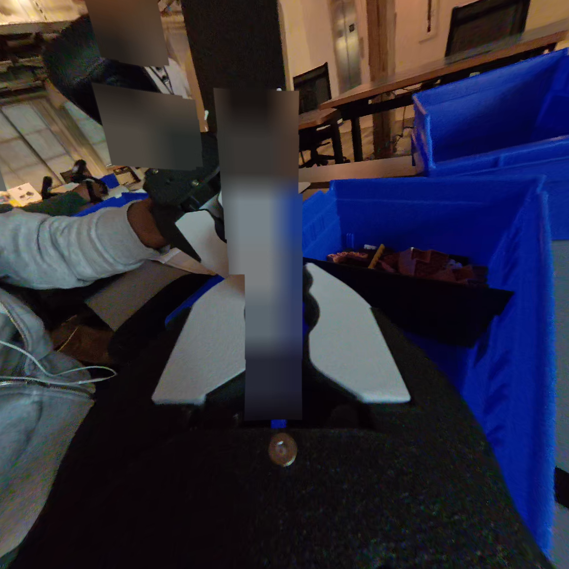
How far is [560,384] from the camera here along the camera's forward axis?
0.18 m

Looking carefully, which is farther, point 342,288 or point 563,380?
point 563,380

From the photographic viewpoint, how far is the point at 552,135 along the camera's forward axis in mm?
387

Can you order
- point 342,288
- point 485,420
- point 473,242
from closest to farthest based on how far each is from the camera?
1. point 342,288
2. point 485,420
3. point 473,242

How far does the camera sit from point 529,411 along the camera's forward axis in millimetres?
98

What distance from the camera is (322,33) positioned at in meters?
4.39

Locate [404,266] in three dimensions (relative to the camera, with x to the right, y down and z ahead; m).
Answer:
(0.143, -0.021, 0.284)

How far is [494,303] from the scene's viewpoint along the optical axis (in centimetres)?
17.2

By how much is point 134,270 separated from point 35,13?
5460 millimetres

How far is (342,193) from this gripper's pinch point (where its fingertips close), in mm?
244

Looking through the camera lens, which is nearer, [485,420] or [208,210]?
[485,420]

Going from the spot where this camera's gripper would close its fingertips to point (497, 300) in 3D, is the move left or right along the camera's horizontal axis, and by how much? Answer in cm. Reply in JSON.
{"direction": "right", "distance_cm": 15.3}

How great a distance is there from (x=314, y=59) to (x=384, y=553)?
6.02 metres

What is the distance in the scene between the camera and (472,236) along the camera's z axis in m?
0.27

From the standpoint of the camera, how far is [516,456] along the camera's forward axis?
0.307 ft

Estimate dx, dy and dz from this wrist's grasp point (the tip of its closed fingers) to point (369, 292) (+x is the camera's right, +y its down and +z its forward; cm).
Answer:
(8.5, 1.8, 9.0)

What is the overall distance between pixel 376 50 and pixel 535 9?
423.1 cm

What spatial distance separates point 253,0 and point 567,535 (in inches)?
30.65

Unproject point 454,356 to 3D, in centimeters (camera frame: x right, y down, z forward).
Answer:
(15.1, 6.4, 21.3)

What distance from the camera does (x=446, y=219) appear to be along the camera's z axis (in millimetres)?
276

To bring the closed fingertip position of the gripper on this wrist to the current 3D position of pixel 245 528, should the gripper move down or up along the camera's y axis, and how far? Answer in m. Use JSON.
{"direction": "down", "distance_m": 0.051}

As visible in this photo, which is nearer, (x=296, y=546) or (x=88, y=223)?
(x=296, y=546)

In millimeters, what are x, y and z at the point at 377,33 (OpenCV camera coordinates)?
(811, -2180, 2076)

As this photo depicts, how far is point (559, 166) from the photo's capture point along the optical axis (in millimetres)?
233

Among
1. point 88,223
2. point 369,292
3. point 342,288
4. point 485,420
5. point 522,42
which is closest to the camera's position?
point 342,288

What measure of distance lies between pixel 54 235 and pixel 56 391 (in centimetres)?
20.1

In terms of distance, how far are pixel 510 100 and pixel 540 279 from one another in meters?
0.51
